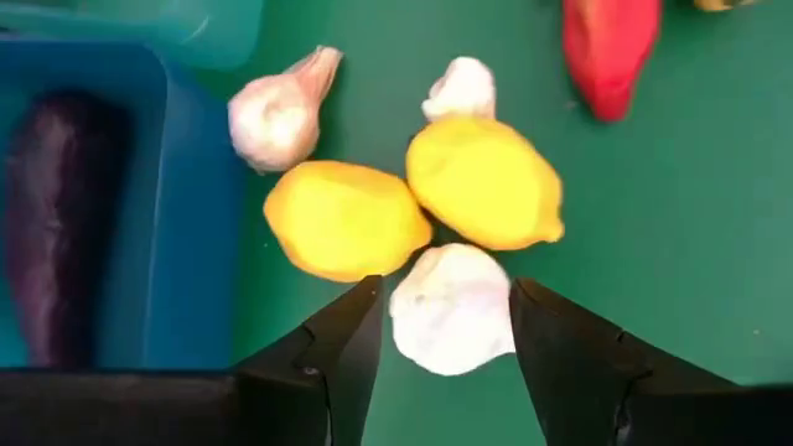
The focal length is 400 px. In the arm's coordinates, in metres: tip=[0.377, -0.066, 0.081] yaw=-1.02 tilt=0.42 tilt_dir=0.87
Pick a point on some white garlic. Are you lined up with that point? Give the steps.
White garlic: pixel (451, 307)
Going straight down, the gripper lands at: (443, 282)
Error right in the picture ≈ 0.003 m
Error up in the picture ≈ -0.009 m
Picture right, in the arm's axes = (cos(yaw), sin(yaw)) = (cos(-1.02), sin(-1.02)) = (0.523, -0.852)
Picture up, in the arm's axes = (-sin(yaw), cos(yaw)) = (0.852, 0.523)
Move = error right × picture right + error up × picture up = 0.003 × (0.523, -0.852) + (-0.009) × (0.852, 0.523) = (-0.006, -0.007) m
Goal = tip + move = (0.377, -0.066) + (-0.006, -0.007) = (0.371, -0.073) m
Length of the move = √((-0.006)² + (-0.007)²) = 0.009 m
Lined up (within 0.02 m)? 0.009 < 0.02, so yes
